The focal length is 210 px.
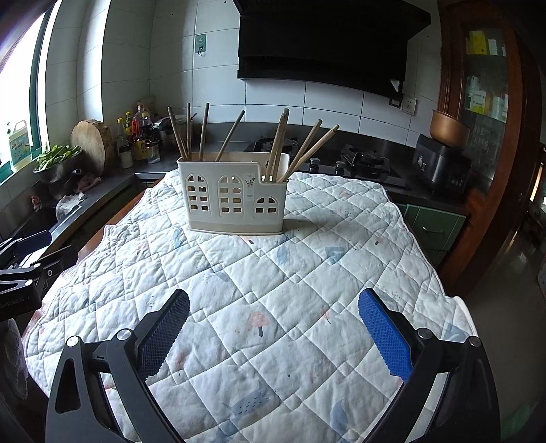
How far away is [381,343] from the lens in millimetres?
77

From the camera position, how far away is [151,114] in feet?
3.26

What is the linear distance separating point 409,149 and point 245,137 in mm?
1012

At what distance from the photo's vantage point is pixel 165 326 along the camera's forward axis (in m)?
0.08

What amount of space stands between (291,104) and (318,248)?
0.97 m

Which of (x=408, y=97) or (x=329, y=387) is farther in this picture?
(x=408, y=97)

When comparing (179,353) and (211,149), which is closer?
(179,353)

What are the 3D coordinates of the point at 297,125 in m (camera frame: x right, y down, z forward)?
(0.140, -0.597, 1.065)

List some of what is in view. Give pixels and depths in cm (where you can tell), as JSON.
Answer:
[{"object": "white quilted cloth", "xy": [273, 290], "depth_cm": 30.2}, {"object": "gas stove", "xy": [365, 164], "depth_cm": 86.5}, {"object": "cream plastic utensil holder", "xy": [235, 201], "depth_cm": 36.6}, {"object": "green-framed window", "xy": [20, 102]}]

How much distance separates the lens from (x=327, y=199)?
1.773 feet

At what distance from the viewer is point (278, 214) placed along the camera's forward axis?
1.274 ft

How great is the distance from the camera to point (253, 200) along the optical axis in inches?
14.33

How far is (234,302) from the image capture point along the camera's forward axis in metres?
0.28

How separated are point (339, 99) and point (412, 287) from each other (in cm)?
106.9

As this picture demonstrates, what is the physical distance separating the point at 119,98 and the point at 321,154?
1.17 meters

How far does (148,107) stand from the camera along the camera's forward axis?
970mm

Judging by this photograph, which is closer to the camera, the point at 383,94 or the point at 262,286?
the point at 262,286

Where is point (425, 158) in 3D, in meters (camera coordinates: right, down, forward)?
(0.725, -0.351, 0.758)
